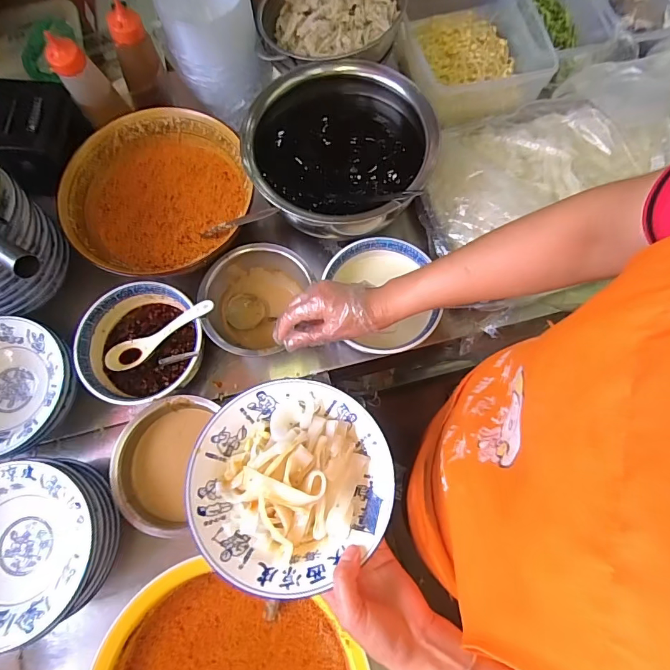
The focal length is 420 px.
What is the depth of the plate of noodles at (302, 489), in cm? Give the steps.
Edge pixels: (289, 379), (289, 599)
True size parallel to the image plane ≈ 21.8 cm
Size in pixels = 599 - 379 = 220 px
Distance = focal length · true size / size in pixels = 420 · 21.8 / 220 = 41.6 cm
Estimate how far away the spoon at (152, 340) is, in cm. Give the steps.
Edge pixels: (104, 363), (213, 307)
True size parallel to the image plane ≈ 18.4 cm
Size in pixels = √((213 - 104)² + (363 - 307)²) = 123 px
Distance = focal length · true size / size in pixels = 420 · 18.4 / 123 = 62.8 cm
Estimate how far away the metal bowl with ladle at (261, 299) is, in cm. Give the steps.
Edge pixels: (200, 284), (310, 283)
True size parallel to the image plane ≈ 17.4 cm
Size in pixels = √((310 - 200)² + (284 - 283)²) = 110 px
Distance = focal length · true size / size in pixels = 420 · 17.4 / 110 = 66.4 cm
